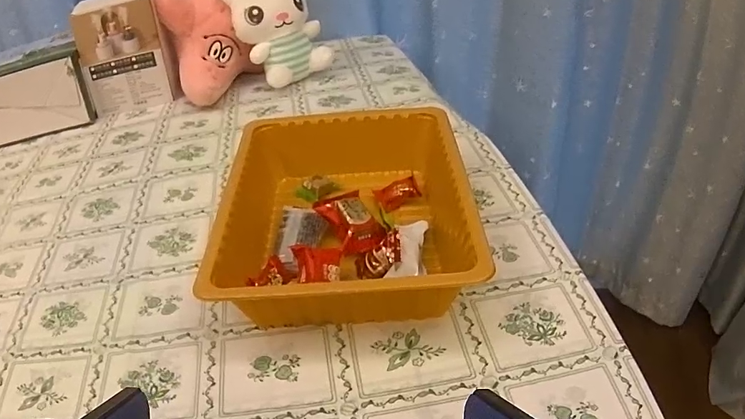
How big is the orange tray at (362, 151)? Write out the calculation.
True size ≈ 21.6 cm
Edge pixels: (213, 226), (476, 210)
Apparent size = sqrt((476 - 213)^2 + (226 - 210)^2) = 263 px
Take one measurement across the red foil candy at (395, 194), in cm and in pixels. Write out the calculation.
True size ≈ 4.4 cm
Edge pixels: (377, 202), (417, 185)
Apparent size = sqrt((417 - 377)^2 + (202 - 185)^2) = 43 px
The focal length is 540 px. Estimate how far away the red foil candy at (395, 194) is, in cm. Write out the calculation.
Distance = focal length * true size / apparent size = 540 * 4.4 / 43 = 55.3 cm
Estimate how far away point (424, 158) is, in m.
0.565
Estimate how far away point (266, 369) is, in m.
0.405
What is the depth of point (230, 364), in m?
0.415
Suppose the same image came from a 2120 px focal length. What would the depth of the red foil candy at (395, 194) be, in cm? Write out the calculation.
Distance = focal length * true size / apparent size = 2120 * 4.4 / 43 = 216.9 cm
